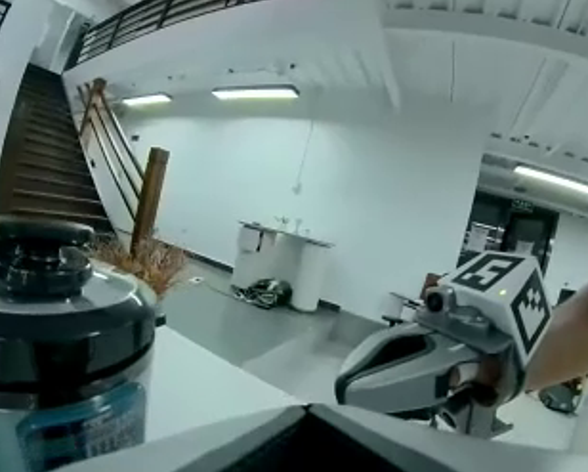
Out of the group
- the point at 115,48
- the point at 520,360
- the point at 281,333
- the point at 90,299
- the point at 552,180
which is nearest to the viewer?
the point at 520,360

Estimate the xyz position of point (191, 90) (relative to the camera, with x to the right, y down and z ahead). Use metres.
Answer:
(-1.624, -2.360, 4.318)

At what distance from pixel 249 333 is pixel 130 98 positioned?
4.452 meters

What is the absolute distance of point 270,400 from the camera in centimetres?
52.6

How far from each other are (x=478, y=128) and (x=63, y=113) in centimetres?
571.4

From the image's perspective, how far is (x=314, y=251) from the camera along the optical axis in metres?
2.949

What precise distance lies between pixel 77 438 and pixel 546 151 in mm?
4570

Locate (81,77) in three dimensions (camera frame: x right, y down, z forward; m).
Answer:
(-3.657, -2.846, 4.093)

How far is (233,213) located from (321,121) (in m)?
1.632

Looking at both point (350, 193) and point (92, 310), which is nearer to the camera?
point (92, 310)

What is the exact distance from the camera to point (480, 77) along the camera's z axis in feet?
7.391

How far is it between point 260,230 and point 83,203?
2165mm

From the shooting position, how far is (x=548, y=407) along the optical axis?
2.150m

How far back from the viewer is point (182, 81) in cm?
399.1

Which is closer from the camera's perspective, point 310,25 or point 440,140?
point 310,25

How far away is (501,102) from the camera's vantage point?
2.474 m

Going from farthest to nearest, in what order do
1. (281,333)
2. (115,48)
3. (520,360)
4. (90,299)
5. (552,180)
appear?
1. (115,48)
2. (552,180)
3. (281,333)
4. (90,299)
5. (520,360)

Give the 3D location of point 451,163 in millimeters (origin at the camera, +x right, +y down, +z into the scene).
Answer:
(1639, -787, 2796)

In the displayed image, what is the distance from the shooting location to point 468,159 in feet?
8.957

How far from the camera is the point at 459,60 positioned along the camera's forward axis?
84.15 inches

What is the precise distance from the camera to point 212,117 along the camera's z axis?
4.172 m

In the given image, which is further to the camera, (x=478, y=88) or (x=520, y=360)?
(x=478, y=88)

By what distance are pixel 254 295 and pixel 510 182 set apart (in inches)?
155.99
